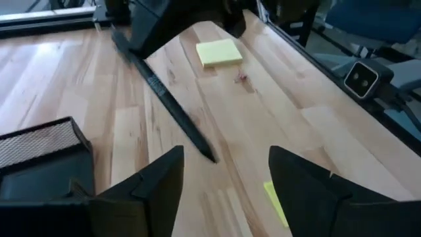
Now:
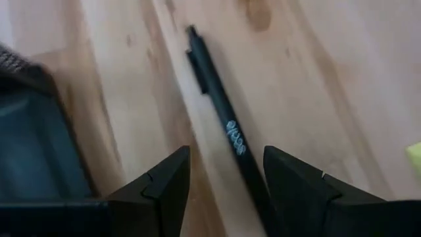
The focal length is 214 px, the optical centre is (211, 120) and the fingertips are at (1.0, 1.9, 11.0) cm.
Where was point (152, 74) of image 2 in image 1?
[137, 148]
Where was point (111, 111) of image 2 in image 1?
[113, 163]
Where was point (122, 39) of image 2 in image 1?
[127, 133]
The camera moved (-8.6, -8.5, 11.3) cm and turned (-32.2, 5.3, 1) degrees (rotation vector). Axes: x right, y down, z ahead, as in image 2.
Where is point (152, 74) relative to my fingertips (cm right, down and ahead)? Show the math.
In image 1: (137, 148)
Lens distortion: small
Corrected for the turn = (137, 148) rotated by (32.2, -5.3, -1) degrees = (105, 22)
Parallax in y = 22 − 74 = -52 px
Pixels from centre = 22 − 120 = -98 px
Depth = (focal length × move down − pixels from centre × move ahead) ÷ parallax = (214 × (-8.5) − (-98) × 11.3) ÷ (-52) = (-1819 − (-1107.4)) ÷ (-52) = -711.6 ÷ (-52) = 13.7 cm
Right of the camera = (x − centre x) × depth ÷ focal length = (152 − 211) × 13.7 ÷ 214 = -3.8 cm
Down from the camera = (y − centre y) × depth ÷ focal length = (74 − 120) × 13.7 ÷ 214 = -2.9 cm
From the fingertips = (right, down, depth) − fingertips = (-3.8, -2.9, 13.7) − (1.0, 1.9, 11.0) = (-4.8, -4.8, 2.7) cm
If I closed now, would that point be between the fingertips? no
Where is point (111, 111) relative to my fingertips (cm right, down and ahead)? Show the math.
In image 1: (113, 163)
Lens distortion: small
Corrected for the turn = (113, 163) rotated by (32.2, -5.3, -1) degrees = (82, 40)
Parallax in y = 40 − 111 = -71 px
Pixels from centre = 40 − 120 = -80 px
Depth = (focal length × move down − pixels from centre × move ahead) ÷ parallax = (214 × (-8.5) − (-80) × 11.3) ÷ (-71) = (-1819 − (-904)) ÷ (-71) = -915 ÷ (-71) = 12.9 cm
Right of the camera = (x − centre x) × depth ÷ focal length = (111 − 211) × 12.9 ÷ 214 = -6.0 cm
Down from the camera = (y − centre y) × depth ÷ focal length = (111 − 120) × 12.9 ÷ 214 = -0.5 cm
From the fingertips = (right, down, depth) − fingertips = (-6.0, -0.5, 12.9) − (1.0, 1.9, 11.0) = (-7.0, -2.4, 1.9) cm
If I closed now, would that point be between the fingertips? no
